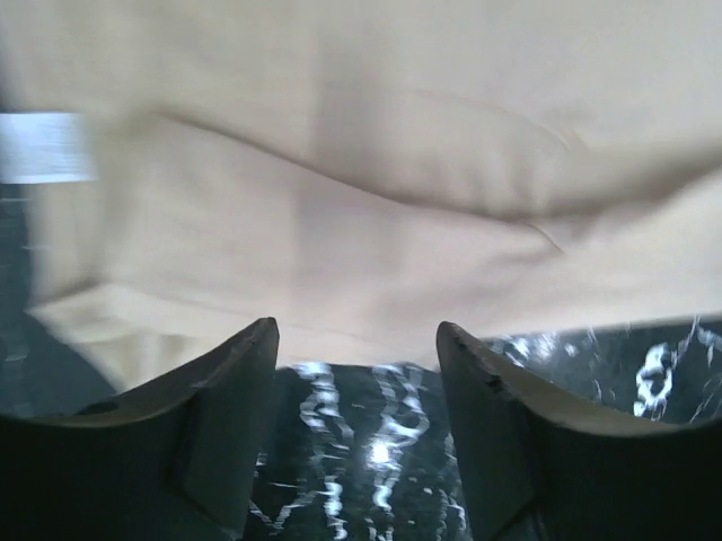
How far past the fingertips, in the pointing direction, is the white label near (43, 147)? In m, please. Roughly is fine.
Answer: 0.09 m.
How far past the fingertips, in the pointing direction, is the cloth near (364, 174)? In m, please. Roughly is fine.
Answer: 0.09 m.
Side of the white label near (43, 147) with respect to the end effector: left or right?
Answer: Left.
